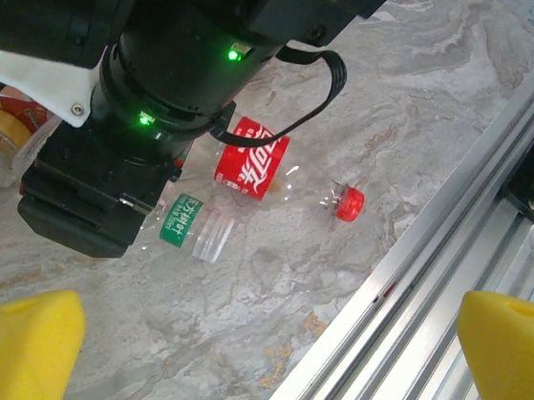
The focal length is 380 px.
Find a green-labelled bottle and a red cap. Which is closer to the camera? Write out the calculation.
Green-labelled bottle: pixel (188, 221), depth ≈ 27.7 cm
Red cap: pixel (348, 202), depth ≈ 32.4 cm
Compare the depths: 27.7 < 32.4
Answer: green-labelled bottle
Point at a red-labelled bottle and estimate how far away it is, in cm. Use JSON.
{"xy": [252, 159], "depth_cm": 30.2}
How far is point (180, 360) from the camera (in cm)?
27.7
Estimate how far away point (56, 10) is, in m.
0.104
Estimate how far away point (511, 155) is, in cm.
45.5
